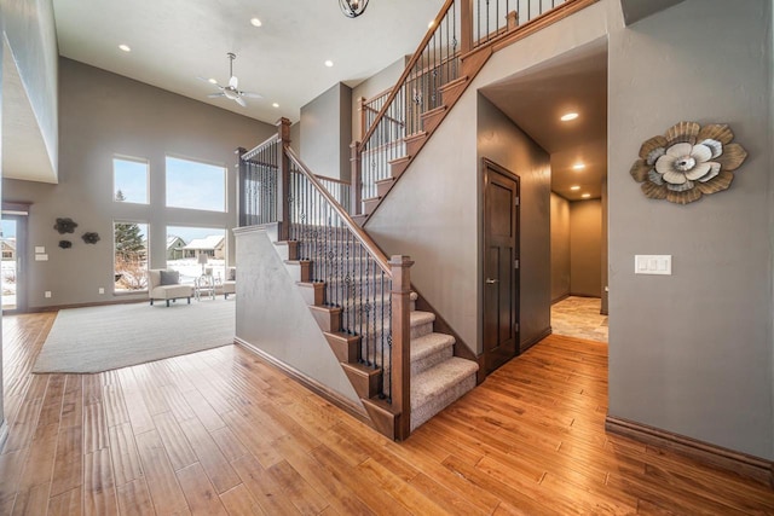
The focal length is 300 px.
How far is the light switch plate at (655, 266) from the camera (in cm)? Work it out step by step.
Edges: (634, 265), (671, 265)
Physical size ≈ 25.1 cm
Apparent size = 671 - 634 = 37 px
Depth = focal length * physical size / apparent size = 300 * 25.1 / 37 = 203.5 cm
